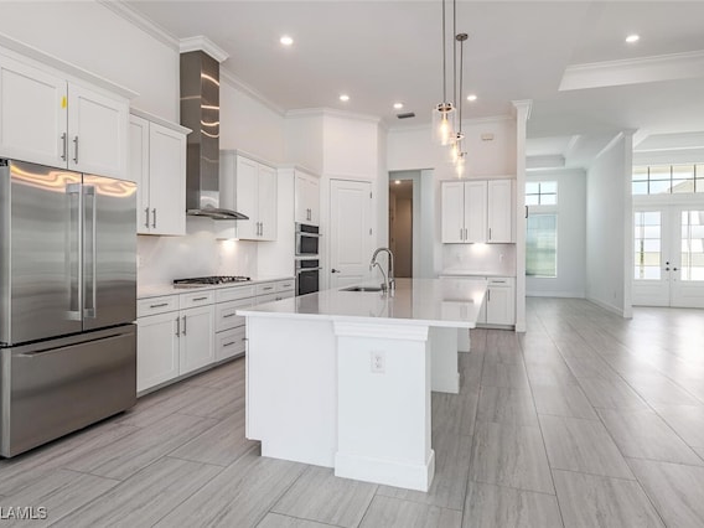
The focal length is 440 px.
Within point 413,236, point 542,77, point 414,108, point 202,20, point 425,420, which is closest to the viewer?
point 425,420

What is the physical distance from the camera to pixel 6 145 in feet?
7.91

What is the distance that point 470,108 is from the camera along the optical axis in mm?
6471

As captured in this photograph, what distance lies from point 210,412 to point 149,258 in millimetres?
1703

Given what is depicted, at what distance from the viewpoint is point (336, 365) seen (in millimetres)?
2289

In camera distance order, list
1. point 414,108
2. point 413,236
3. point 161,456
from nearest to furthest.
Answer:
point 161,456 → point 414,108 → point 413,236

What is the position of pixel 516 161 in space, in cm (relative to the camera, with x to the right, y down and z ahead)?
(250, -156, 662)

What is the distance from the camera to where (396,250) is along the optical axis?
10.5 meters

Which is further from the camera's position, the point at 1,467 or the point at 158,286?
the point at 158,286

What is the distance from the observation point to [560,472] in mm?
2266

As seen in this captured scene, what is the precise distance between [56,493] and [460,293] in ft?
8.55

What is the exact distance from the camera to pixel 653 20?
431cm

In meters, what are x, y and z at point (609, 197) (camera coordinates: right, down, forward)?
(5.17, -1.33, 8.71)

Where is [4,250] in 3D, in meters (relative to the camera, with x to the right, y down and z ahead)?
(-1.85, -0.07, 2.36)

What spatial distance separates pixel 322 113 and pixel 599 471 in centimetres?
572

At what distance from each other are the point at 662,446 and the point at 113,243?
12.0 feet

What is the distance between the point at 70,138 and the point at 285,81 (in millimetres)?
3260

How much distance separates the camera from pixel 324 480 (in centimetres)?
221

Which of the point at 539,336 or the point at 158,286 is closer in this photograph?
the point at 158,286

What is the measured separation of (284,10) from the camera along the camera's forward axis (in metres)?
3.85

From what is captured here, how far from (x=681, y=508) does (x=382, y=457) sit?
4.43ft

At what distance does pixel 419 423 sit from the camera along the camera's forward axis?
6.87ft

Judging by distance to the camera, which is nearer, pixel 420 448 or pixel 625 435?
pixel 420 448
